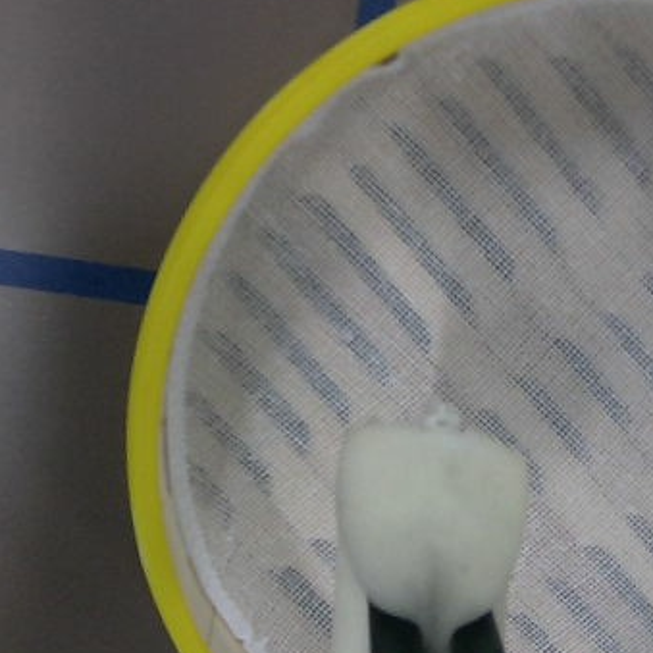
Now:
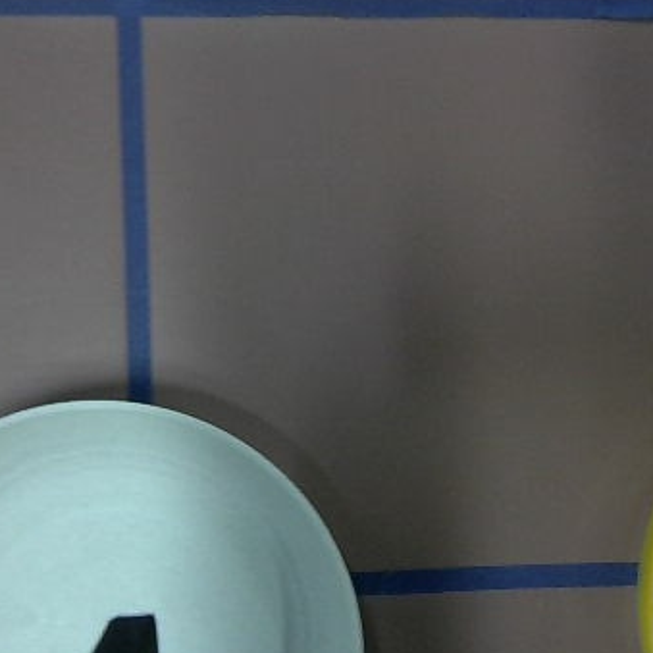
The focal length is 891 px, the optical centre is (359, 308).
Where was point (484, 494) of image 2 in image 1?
out of view
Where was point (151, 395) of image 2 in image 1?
out of view
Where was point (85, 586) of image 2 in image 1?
out of view
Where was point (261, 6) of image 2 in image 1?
out of view
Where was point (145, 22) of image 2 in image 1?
out of view
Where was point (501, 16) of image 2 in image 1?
out of view
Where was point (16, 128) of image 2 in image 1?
out of view
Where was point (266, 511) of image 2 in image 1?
out of view
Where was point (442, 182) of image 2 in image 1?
out of view
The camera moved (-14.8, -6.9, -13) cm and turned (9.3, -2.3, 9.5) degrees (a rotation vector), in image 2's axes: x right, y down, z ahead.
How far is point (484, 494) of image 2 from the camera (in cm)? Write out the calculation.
In image 1: out of view, so can't triangulate
Estimated depth ≈ 37.6 cm
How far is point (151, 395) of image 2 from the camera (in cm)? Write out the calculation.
In image 1: out of view, so can't triangulate
Estimated depth ≈ 36.9 cm
